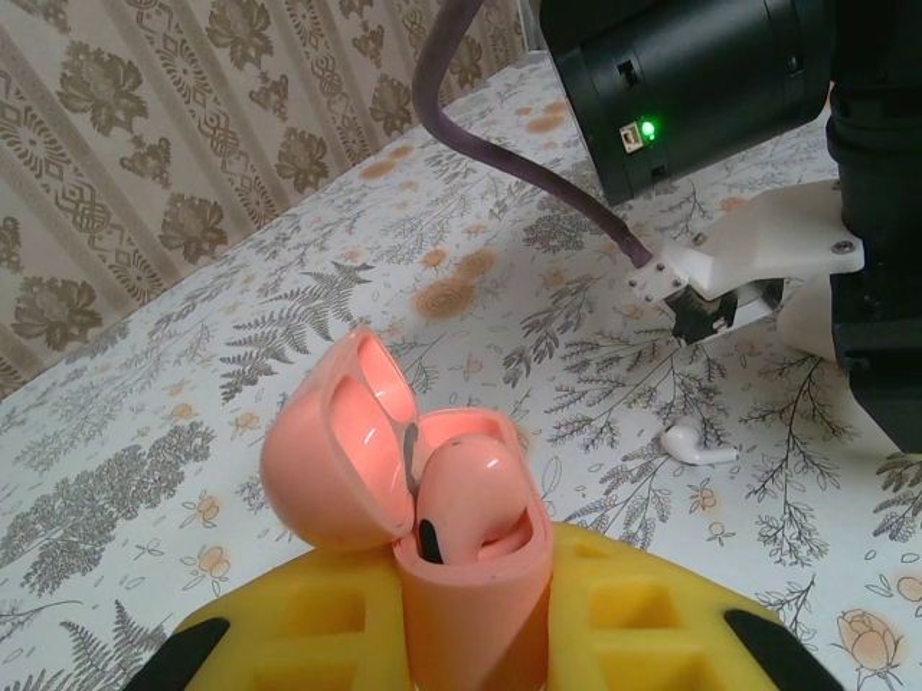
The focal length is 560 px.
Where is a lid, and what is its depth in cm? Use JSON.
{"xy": [340, 461], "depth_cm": 6.3}
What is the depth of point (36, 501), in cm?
34.8
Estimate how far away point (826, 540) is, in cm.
21.5
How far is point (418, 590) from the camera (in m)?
0.07
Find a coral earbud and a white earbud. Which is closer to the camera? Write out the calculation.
Coral earbud: pixel (471, 500), depth ≈ 7.2 cm
White earbud: pixel (680, 439), depth ≈ 25.1 cm
Depths: 7.2 < 25.1
Closer: coral earbud
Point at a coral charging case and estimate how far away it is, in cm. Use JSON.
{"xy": [458, 625], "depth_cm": 6.7}
